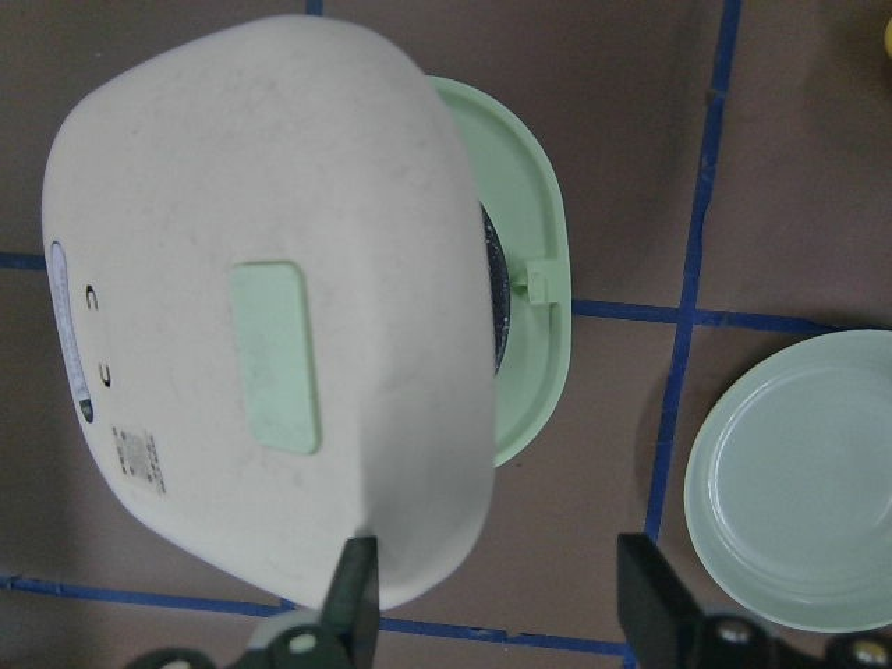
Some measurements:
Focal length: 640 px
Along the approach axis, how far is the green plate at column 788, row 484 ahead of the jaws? Something like 24.9 cm.
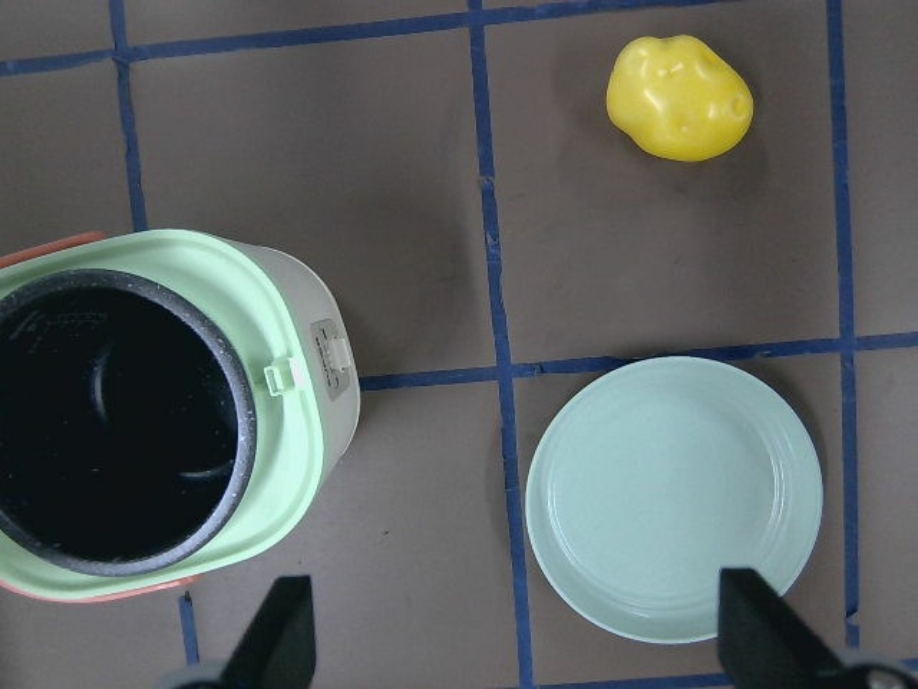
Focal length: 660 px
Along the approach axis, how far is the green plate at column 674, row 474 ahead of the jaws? Something like 30.1 cm.
